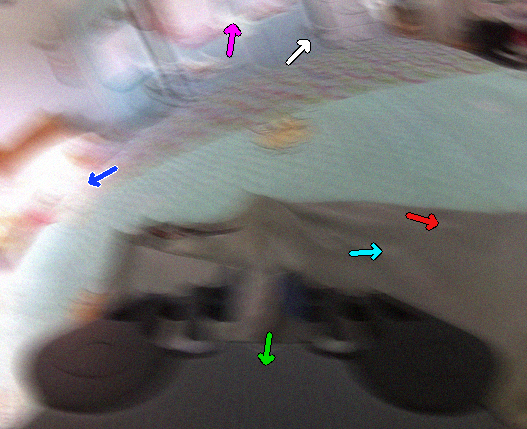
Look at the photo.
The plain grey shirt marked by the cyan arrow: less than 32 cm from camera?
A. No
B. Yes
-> B.
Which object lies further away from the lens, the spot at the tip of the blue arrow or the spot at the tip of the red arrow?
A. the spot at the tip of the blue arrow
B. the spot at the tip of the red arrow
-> A.
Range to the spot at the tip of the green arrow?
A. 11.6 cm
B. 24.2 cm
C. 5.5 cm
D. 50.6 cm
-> C.
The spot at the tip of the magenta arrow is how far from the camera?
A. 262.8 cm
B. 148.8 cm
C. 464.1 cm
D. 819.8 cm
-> B.
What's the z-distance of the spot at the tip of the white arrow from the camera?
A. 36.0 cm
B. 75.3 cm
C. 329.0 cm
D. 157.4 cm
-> D.
